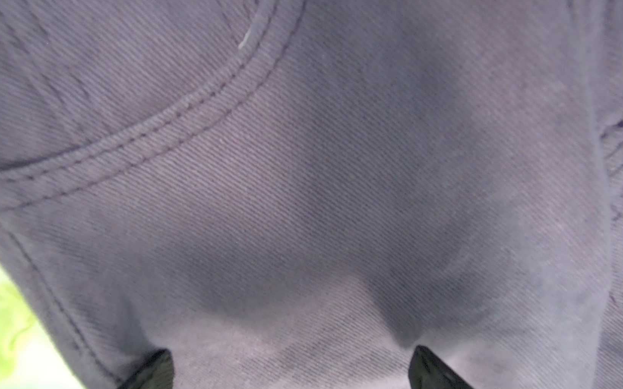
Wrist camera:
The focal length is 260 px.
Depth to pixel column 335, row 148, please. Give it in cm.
8 cm
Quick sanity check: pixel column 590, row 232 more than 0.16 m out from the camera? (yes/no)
no
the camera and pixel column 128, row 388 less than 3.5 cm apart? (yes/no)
no
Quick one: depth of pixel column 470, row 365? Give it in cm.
10 cm
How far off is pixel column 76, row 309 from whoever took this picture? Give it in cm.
7 cm
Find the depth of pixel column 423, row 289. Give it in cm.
9 cm
